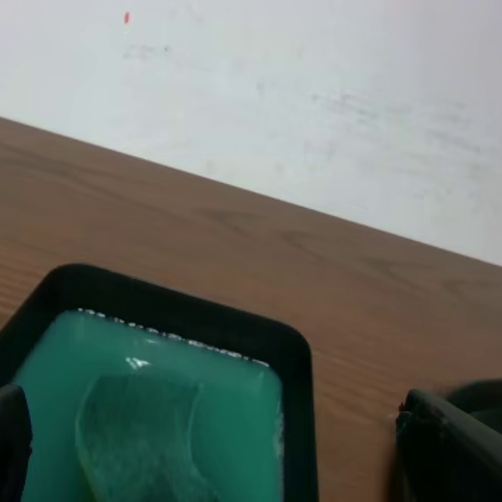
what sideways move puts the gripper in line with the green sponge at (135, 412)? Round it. 2 inches left, more or less.
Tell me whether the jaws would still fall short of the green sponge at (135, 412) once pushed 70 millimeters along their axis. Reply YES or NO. YES.
